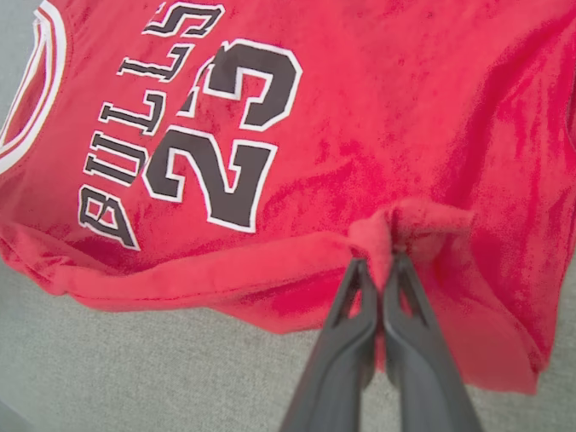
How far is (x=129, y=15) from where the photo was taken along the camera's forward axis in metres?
0.324

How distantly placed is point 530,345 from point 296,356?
101mm

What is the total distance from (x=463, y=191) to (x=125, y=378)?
0.697 ft

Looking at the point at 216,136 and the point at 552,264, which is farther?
the point at 216,136

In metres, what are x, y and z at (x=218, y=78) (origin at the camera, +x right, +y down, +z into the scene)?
(-0.035, -0.072, 0.237)

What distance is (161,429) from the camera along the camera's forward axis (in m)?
0.232

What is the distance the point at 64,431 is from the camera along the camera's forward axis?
278 mm

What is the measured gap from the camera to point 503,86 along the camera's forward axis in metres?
0.154

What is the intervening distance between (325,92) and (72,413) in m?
0.244

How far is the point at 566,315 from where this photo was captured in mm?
129

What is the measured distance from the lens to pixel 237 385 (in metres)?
0.207

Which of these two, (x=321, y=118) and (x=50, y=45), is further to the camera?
(x=50, y=45)

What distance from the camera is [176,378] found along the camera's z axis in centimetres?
23.0

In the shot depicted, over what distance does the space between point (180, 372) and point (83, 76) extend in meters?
0.228

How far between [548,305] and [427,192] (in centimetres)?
6.1

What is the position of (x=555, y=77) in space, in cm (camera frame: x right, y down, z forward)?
(10.0, -5.4, 14.4)

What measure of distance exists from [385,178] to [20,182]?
28.6 cm

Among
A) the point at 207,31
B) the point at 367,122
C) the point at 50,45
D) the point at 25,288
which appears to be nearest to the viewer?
the point at 367,122

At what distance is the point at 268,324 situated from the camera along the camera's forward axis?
197 mm

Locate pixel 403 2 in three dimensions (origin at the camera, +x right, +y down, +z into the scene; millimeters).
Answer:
(53, -100, 192)

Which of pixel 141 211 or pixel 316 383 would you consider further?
pixel 141 211

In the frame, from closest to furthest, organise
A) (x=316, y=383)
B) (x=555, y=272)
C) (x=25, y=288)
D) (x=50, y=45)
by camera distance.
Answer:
(x=316, y=383) < (x=555, y=272) < (x=25, y=288) < (x=50, y=45)

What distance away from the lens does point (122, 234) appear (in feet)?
0.867
